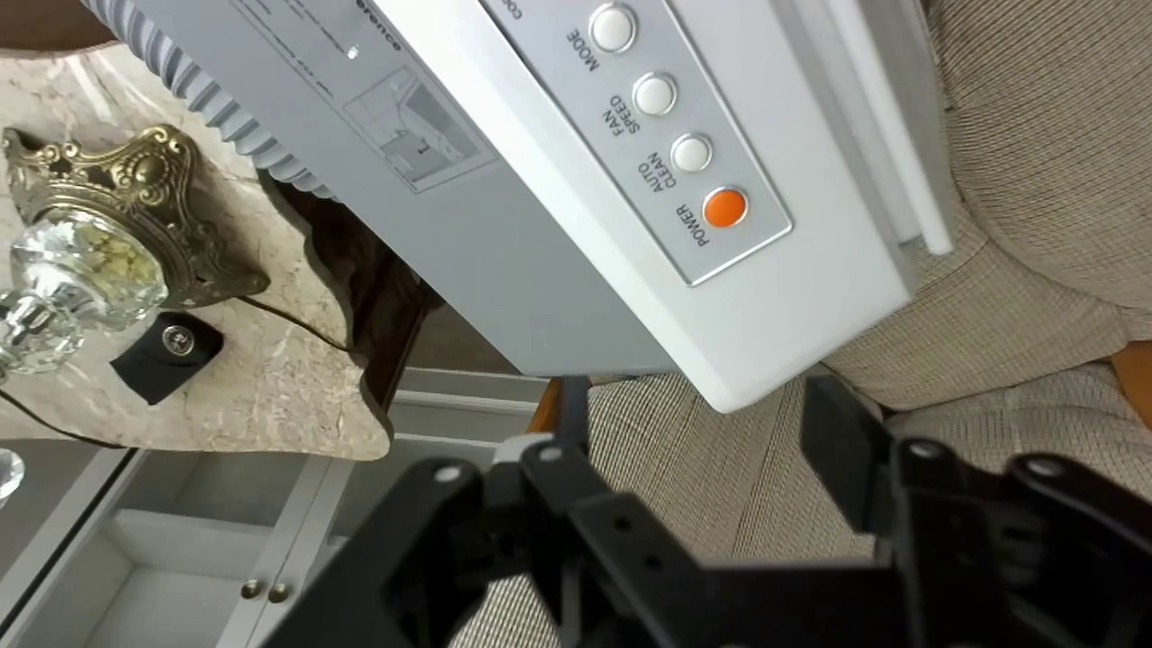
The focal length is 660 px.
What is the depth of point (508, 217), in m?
0.286
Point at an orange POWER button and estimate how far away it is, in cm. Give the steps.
Pixel: (725, 206)
Edges: (705, 218), (745, 198)
Span in the image = √((745 - 705)² + (218 - 198)²) = 45 px
Physical span ≈ 1.6 cm
Depth = focal length × physical span / span in the image = 660 × 1.6 / 45 = 23.5 cm
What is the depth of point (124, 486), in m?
1.388
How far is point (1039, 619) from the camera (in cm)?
8.7
